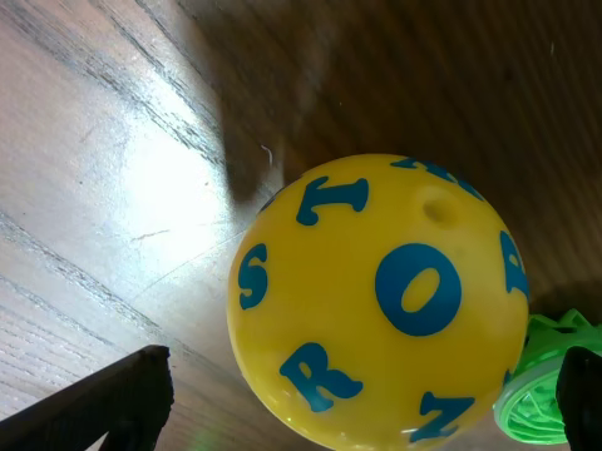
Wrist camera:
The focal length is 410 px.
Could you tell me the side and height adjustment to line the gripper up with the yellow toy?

You'd go 0.4 cm right and 3.6 cm up.

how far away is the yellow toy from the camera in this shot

About 6.3 cm.

